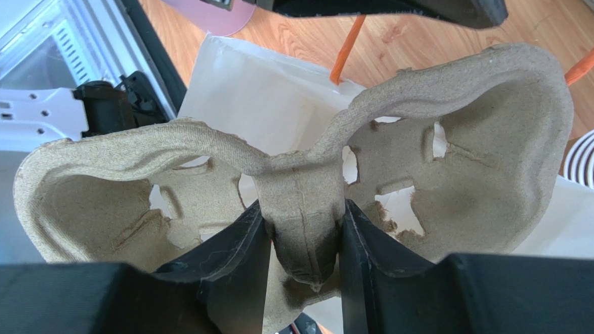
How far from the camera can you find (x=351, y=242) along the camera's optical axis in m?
0.095

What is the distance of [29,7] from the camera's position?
0.570 meters

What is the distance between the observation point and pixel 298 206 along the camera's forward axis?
0.373ft

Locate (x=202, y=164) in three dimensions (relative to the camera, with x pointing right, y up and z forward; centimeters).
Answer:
(-4.0, 0.1, 13.7)

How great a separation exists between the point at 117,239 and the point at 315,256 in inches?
3.47

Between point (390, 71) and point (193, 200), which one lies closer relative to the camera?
point (193, 200)

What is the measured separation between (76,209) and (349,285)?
0.110m

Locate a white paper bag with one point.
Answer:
(258, 86)

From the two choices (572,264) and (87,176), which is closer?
(572,264)

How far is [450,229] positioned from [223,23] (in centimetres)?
40.3

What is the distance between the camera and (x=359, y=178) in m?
0.157

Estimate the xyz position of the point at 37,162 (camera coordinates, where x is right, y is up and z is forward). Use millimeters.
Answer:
(-87, 2, 110)

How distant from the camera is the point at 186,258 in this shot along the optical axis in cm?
8.2

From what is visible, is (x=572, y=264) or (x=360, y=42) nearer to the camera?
(x=572, y=264)

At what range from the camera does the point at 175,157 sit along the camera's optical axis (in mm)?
115

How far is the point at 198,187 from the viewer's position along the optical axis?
14.5cm

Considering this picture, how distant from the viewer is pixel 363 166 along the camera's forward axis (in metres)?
0.155

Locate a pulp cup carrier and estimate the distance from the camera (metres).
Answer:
(469, 139), 0.146 metres

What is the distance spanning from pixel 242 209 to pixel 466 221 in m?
0.106
